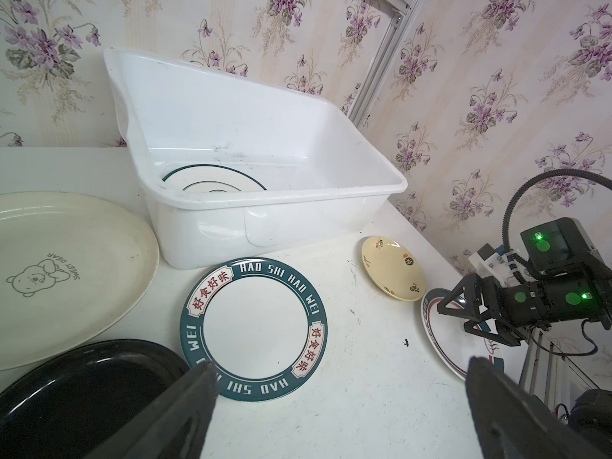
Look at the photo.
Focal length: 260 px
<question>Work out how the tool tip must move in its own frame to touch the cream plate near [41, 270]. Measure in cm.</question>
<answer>Left by 31.8 cm, down by 7.4 cm, forward by 16.7 cm</answer>
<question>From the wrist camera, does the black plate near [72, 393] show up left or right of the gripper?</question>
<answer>Left</answer>
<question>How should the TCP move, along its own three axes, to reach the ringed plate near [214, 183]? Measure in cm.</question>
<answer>Left by 22.4 cm, down by 5.3 cm, forward by 38.4 cm</answer>
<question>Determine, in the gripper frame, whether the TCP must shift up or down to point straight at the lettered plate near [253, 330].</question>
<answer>Down</answer>
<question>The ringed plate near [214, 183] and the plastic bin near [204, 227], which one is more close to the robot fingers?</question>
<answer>The plastic bin</answer>
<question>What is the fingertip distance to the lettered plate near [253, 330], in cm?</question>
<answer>Roughly 27.2 cm</answer>
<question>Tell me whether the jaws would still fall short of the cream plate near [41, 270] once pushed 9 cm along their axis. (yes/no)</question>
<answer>Yes</answer>
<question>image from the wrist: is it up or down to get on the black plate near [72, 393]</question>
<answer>Down</answer>
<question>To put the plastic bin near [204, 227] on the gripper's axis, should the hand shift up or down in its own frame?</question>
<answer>Down</answer>
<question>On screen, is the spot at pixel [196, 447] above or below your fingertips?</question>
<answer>Below</answer>
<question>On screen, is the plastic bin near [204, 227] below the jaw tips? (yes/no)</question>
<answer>No</answer>
